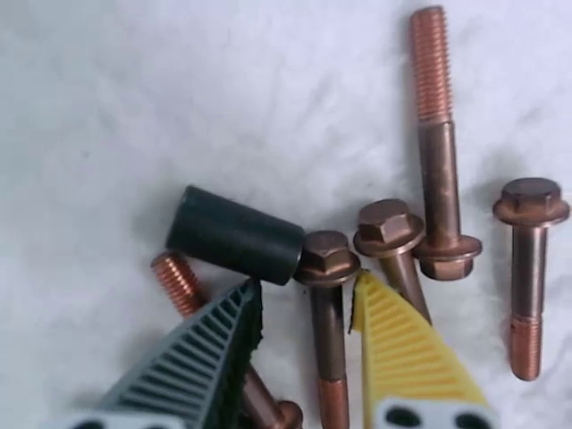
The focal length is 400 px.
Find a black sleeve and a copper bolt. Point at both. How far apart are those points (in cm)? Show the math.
Black sleeve: pixel (233, 234), depth ~ 10.9 cm
Copper bolt: pixel (327, 313), depth ~ 12.6 cm
Gap across the image ~ 3.7 cm
Depth gap = 12.6 - 10.9 = 1.7 cm
Total distance = sqrt(gap across the image**2 + depth gap**2) = sqrt(3.7**2 + 1.7**2) = 4.1 cm
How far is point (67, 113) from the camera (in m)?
0.108
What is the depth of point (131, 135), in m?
0.112
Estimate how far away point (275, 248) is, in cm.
11.2
